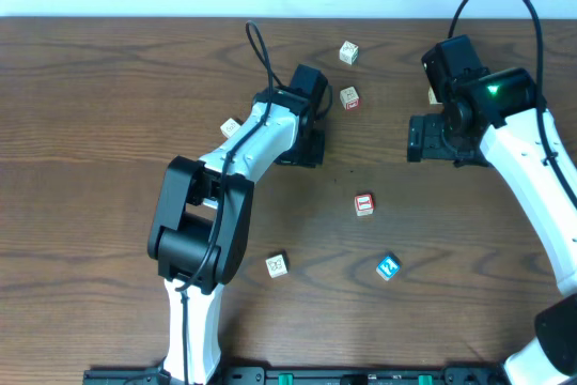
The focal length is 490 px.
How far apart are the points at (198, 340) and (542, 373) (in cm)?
42.2
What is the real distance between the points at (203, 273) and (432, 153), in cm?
34.6
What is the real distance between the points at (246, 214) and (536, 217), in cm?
30.1
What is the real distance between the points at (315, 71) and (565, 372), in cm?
53.1
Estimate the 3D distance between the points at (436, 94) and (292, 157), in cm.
32.5
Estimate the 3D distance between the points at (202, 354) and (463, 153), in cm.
43.3
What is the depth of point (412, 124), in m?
0.71
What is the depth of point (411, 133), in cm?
70.8
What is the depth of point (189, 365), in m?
0.64
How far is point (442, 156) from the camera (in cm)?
68.1
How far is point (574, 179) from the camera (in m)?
0.46
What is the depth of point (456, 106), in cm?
51.4
